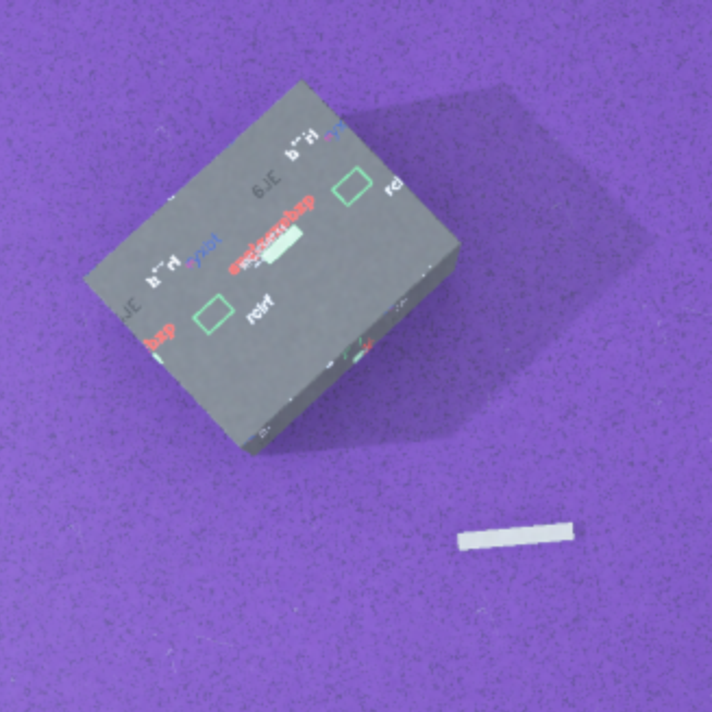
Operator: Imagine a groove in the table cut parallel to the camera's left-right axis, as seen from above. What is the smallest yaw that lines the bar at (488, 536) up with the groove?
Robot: Approx. 5 degrees
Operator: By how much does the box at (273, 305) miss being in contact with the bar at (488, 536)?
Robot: Approx. 0.103 meters
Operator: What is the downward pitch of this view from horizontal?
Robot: Approx. 82 degrees
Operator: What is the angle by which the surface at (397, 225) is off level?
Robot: Approx. 0 degrees
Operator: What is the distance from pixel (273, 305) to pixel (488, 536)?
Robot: Approx. 0.168 meters
